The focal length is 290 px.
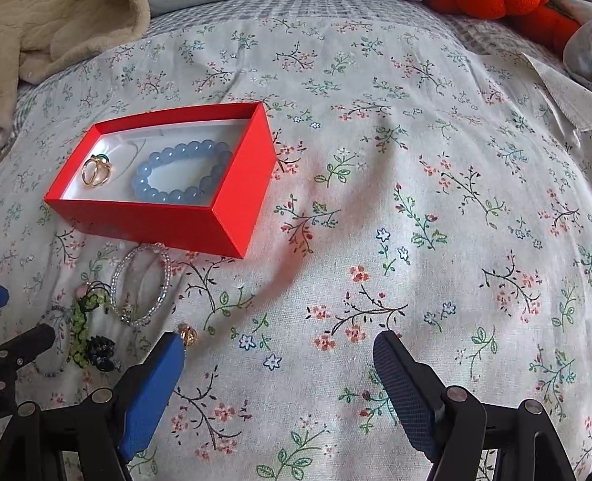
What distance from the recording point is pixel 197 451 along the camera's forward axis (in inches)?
4.87

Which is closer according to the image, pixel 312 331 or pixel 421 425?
pixel 421 425

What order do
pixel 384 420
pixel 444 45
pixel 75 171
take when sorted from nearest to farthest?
pixel 384 420 < pixel 75 171 < pixel 444 45

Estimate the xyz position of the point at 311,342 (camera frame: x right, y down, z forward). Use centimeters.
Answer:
(0.9, 5.8, 15.9)

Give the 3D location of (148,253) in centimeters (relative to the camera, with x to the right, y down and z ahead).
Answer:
(-11.1, 0.8, 20.1)

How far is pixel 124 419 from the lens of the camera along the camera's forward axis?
57 millimetres

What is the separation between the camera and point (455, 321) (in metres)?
0.156

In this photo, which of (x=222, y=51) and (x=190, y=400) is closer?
(x=190, y=400)

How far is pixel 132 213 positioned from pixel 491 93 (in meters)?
0.413

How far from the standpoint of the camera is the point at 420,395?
0.070 meters

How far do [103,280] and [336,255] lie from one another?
0.178 meters

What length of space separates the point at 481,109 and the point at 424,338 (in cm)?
29.5

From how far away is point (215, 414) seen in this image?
0.452 feet

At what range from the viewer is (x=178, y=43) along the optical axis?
35.6cm

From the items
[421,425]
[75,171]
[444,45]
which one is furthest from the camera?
[444,45]

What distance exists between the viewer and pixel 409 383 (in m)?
0.077

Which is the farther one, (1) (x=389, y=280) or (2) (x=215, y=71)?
(2) (x=215, y=71)

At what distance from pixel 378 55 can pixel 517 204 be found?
0.835ft

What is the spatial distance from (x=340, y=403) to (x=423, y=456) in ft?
0.194

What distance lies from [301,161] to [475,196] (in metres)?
0.144

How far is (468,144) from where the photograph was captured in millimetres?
228

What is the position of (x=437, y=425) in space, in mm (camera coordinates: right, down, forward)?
(39, 49, 61)

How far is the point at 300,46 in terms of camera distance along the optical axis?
1.094ft
